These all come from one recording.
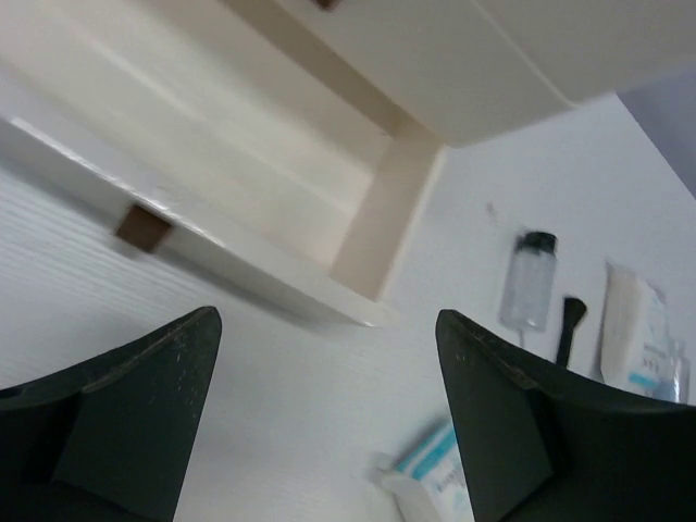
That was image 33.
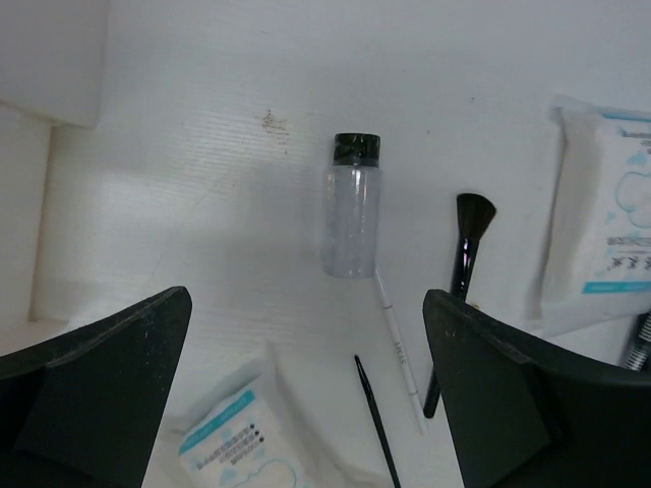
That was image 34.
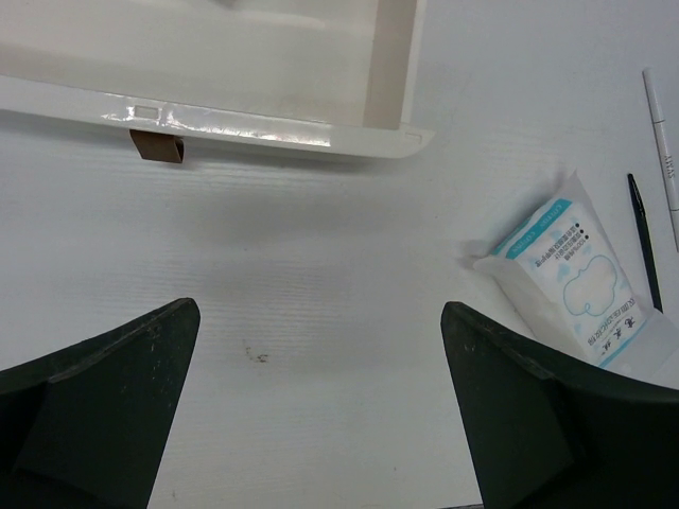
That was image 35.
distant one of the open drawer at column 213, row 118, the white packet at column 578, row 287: white packet
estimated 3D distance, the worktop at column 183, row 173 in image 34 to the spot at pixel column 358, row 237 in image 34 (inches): 5
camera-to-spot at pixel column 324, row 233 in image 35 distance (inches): 11
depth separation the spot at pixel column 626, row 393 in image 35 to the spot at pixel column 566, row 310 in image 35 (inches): 8
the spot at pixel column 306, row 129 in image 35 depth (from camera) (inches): 8
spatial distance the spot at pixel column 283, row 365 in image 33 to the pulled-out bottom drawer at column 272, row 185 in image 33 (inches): 5
